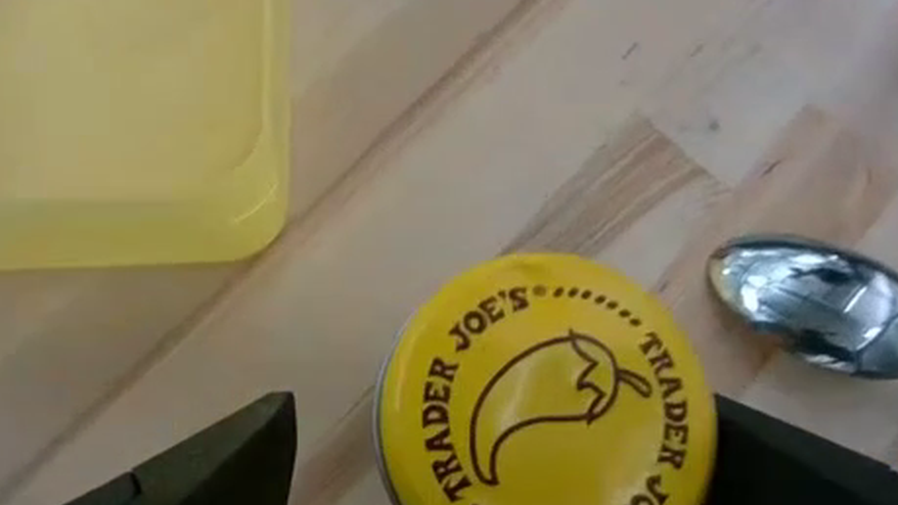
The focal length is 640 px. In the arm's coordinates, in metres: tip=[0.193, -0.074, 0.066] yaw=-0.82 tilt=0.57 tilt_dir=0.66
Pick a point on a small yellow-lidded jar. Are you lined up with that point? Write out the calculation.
Small yellow-lidded jar: pixel (546, 429)
Where the gripper would land: (486, 416)
Gap right in the image: about 0.005 m
Gap up in the image: about -0.003 m
Image right, in the arm's axes = (cos(yaw), sin(yaw)) = (cos(-0.82), sin(-0.82)) = (0.682, -0.731)
Image up, in the arm's axes = (-sin(yaw), cos(yaw)) = (0.731, 0.682)
Move = gap right * image right + gap up * image up = 0.005 * (0.682, -0.731) + (-0.003) * (0.731, 0.682) = (0.001, -0.006) m
Goal = tip + move = (0.193, -0.074) + (0.001, -0.006) = (0.194, -0.080) m
Length of the move = sqrt(0.001^2 + (-0.006)^2) = 0.006 m
Lined up (within 0.02 m)? 0.006 < 0.02, so yes
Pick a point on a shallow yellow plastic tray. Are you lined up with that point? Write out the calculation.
Shallow yellow plastic tray: pixel (42, 85)
Where the gripper would land: (486, 416)
Gap right in the image: about -0.136 m
Gap up in the image: about 0.115 m
Image right, in the arm's axes = (cos(yaw), sin(yaw)) = (cos(-0.82), sin(-0.82)) = (0.682, -0.731)
Image up, in the arm's axes = (-sin(yaw), cos(yaw)) = (0.731, 0.682)
Move = gap right * image right + gap up * image up = -0.136 * (0.682, -0.731) + 0.115 * (0.731, 0.682) = (-0.009, 0.178) m
Goal = tip + move = (0.193, -0.074) + (-0.009, 0.178) = (0.184, 0.104) m
Length of the move = sqrt((-0.009)^2 + 0.178^2) = 0.178 m
Lined up (within 0.02 m)? 0.178 >= 0.02, so no
